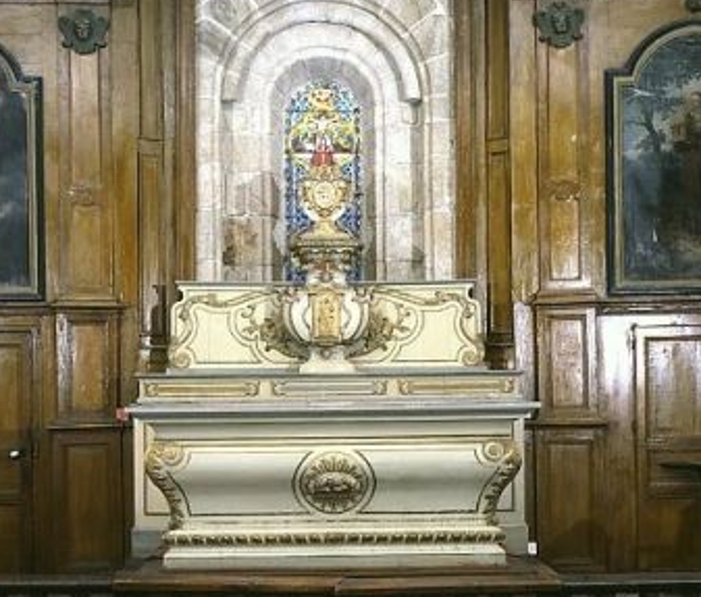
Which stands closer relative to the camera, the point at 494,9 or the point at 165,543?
the point at 165,543

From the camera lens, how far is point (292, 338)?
7.52 metres

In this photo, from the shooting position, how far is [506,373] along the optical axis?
7280 mm

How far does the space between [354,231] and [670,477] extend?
2.84m

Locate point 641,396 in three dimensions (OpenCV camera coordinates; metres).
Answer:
(1.99, 0.67, 8.75)

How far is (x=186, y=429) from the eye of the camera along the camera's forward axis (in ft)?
21.8

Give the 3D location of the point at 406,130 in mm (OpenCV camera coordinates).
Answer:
(408, -1223, 9334)

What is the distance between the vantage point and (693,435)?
28.6ft

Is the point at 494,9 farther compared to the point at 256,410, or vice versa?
the point at 494,9

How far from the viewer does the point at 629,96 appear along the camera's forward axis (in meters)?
8.89

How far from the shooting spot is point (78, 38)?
28.9ft

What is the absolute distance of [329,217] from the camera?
7.77 m

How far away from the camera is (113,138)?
8827 mm

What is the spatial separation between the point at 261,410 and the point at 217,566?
0.83m

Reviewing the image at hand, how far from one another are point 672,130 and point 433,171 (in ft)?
5.47

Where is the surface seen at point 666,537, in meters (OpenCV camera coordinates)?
(2.15, 1.63, 8.70)

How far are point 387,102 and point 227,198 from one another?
1.37 meters

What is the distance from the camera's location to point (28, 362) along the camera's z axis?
8.71 m

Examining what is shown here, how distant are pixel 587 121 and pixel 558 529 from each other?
2798 millimetres

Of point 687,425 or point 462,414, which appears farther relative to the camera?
point 687,425

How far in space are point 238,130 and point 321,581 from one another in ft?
19.2
